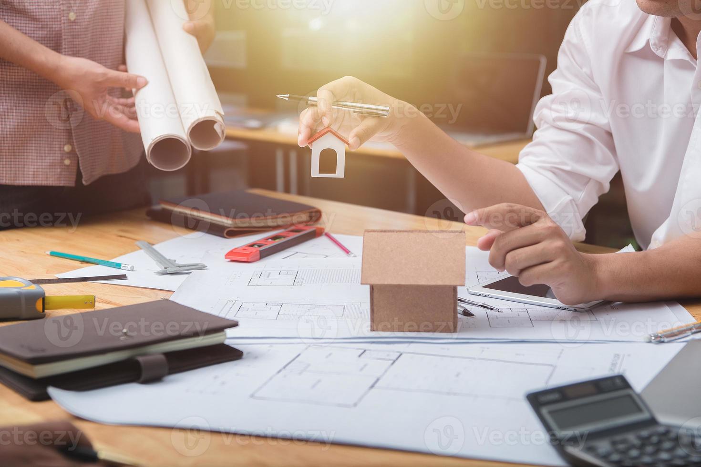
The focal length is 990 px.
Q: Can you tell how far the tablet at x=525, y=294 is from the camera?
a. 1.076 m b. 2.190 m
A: a.
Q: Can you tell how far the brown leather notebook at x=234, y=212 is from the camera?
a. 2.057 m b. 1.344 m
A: b.
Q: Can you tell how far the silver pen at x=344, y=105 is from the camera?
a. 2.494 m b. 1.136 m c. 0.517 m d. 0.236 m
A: b.
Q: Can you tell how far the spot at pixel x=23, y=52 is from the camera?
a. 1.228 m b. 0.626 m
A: a.
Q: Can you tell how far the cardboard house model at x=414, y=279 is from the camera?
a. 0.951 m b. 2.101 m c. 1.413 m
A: a.
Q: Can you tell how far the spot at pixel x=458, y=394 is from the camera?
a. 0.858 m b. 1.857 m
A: a.
